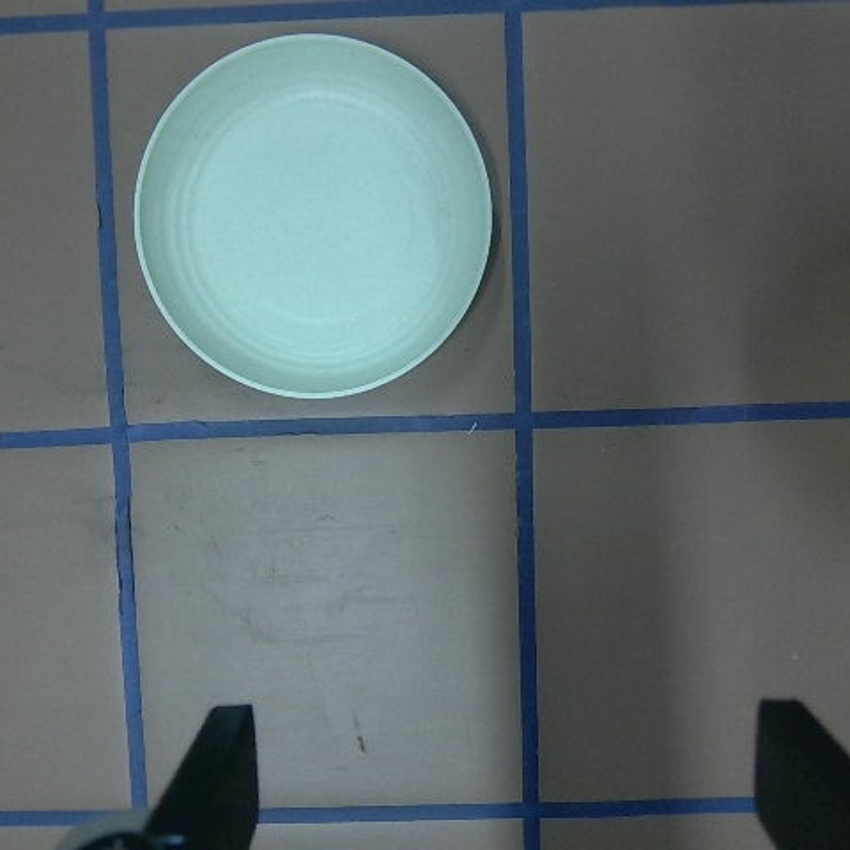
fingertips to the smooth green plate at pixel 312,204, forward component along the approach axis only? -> Approximately 334 mm.
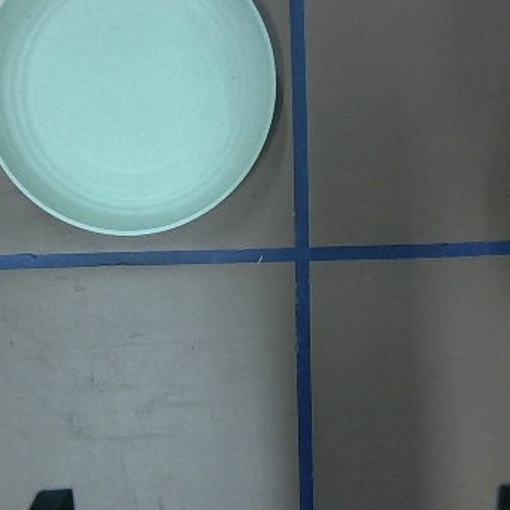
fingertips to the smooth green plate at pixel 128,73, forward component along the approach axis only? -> Approximately 337 mm.
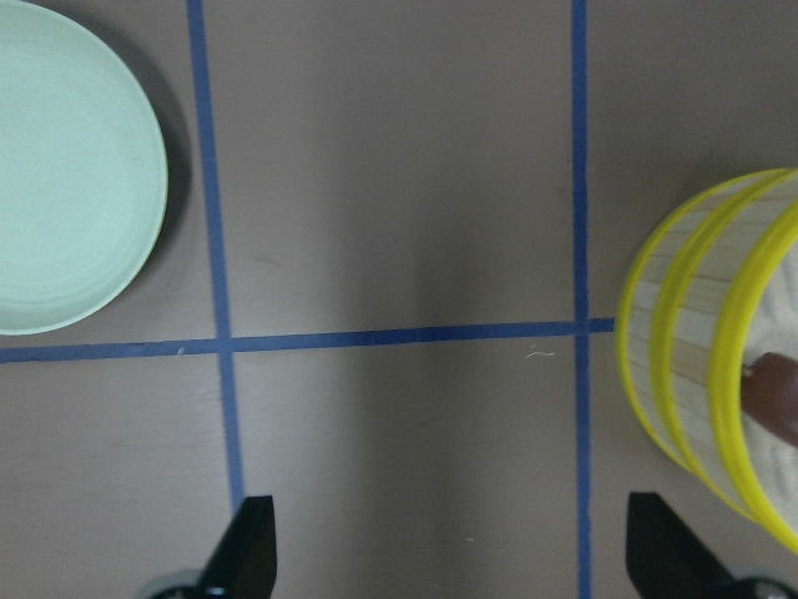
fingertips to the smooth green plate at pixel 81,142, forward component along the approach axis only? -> Approximately 222 mm.
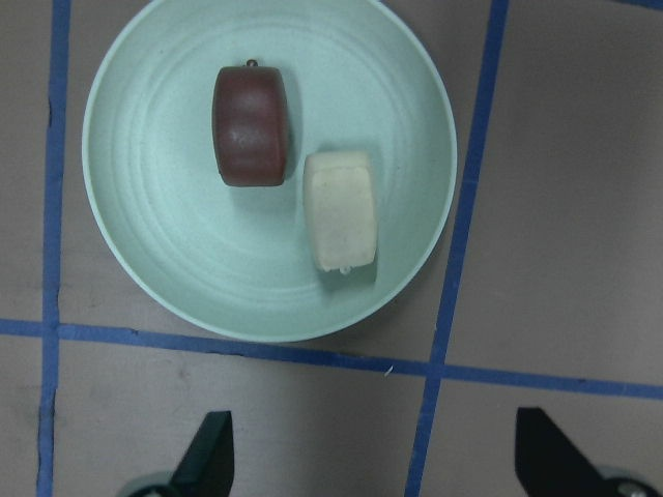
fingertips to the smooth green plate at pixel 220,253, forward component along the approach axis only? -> Approximately 131 mm.
